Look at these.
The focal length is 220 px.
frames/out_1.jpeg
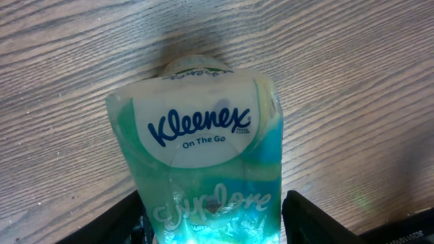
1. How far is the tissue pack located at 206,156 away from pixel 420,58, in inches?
about 9.1 inches
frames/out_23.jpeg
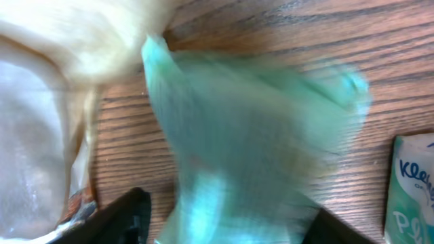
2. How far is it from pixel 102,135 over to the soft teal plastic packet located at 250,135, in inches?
about 3.2 inches
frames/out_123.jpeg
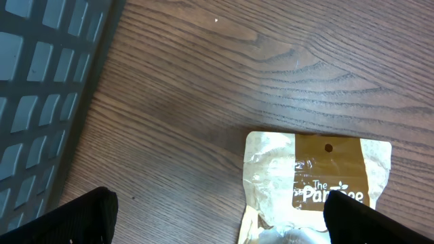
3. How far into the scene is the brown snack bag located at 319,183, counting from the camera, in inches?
about 7.5 inches
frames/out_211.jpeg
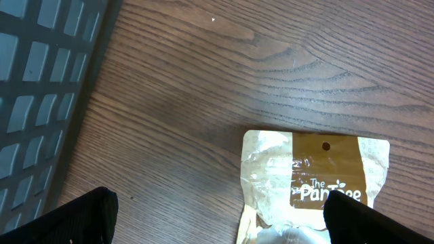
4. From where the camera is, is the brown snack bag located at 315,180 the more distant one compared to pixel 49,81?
yes
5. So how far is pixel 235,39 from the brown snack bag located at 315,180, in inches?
about 6.0 inches
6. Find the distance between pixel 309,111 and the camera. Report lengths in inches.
about 8.9 inches
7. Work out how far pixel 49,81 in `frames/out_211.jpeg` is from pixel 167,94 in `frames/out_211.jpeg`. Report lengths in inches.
about 4.1 inches
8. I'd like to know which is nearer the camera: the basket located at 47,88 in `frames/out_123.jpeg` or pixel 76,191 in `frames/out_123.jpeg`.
the basket located at 47,88 in `frames/out_123.jpeg`
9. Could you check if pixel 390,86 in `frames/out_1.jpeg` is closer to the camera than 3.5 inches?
no
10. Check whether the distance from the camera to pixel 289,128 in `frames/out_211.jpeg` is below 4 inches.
no
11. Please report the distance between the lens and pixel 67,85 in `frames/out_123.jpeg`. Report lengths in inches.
about 7.0 inches
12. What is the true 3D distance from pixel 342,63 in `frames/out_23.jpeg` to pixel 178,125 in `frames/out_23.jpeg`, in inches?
about 3.3 inches
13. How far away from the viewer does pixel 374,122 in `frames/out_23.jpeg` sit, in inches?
about 4.2 inches
